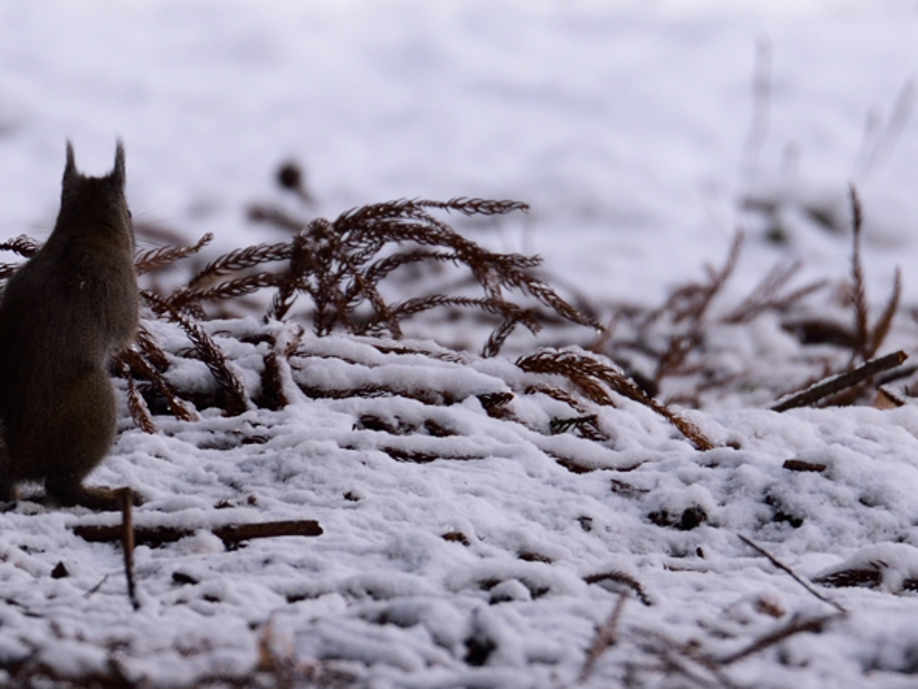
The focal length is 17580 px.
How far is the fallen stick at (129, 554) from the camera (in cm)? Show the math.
Edge pixels: (126, 487), (133, 608)
Physical span ≈ 5.9 cm
Span in pixels = √((133 - 126)² + (608 - 487)²) = 121 px
Distance = focal length × physical span / span in pixels = 17580 × 5.9 / 121 = 857.2 cm
